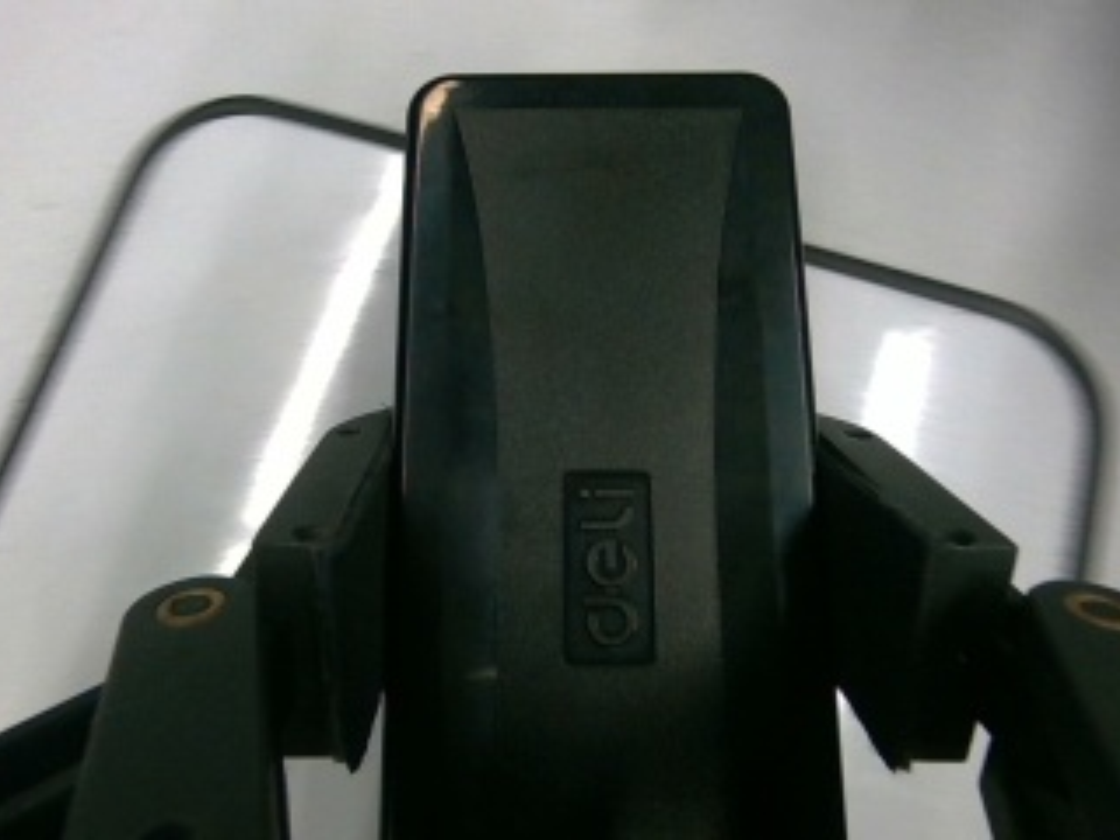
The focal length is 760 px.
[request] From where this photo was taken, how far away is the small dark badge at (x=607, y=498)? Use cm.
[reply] 7.8cm
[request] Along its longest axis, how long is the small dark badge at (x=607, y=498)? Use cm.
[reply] 1.9cm
